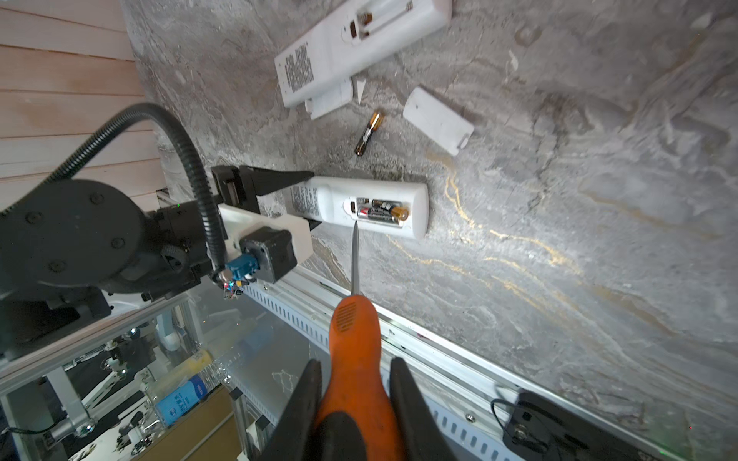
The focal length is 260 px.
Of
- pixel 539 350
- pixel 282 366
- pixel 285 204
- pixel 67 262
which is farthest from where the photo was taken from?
pixel 282 366

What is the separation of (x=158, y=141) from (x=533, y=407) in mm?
750

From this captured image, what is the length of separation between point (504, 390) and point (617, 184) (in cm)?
19.7

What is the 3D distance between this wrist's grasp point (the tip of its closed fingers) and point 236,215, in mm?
167

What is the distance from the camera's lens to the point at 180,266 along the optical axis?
0.754ft

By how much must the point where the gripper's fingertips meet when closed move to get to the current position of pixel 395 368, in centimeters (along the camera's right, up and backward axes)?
(1.6, 0.7, 1.0)

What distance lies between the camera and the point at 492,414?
0.27m

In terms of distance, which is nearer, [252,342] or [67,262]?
[67,262]

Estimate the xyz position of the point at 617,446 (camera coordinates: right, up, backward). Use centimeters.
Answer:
(21.7, -16.8, -21.0)

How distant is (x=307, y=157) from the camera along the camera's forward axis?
1.026ft

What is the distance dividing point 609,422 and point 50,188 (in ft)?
1.37

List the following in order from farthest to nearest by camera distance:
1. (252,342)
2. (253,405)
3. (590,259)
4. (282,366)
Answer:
1. (253,405)
2. (252,342)
3. (282,366)
4. (590,259)

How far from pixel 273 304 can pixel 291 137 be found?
0.932ft

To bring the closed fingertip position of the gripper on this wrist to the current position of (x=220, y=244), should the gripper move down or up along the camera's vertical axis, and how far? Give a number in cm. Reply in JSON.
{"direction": "up", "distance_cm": 4.0}

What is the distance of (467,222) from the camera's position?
0.733ft

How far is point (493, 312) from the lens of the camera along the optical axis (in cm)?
23.4

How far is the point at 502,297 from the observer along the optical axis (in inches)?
8.84

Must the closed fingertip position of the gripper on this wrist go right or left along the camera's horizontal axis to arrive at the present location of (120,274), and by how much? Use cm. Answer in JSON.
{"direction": "left", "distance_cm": 14.9}

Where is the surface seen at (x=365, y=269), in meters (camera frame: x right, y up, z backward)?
(0.016, -0.049, -0.312)

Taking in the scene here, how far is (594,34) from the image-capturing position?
0.489 ft

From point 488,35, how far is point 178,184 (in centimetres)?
61.8

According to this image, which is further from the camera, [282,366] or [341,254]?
[282,366]

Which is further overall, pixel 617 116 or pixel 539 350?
pixel 539 350

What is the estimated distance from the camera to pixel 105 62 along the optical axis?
540 mm

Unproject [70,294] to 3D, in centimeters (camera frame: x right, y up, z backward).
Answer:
(-19.3, -4.4, -17.7)

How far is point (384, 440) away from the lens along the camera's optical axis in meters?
0.06

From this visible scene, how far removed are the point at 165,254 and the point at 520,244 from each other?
0.946 feet
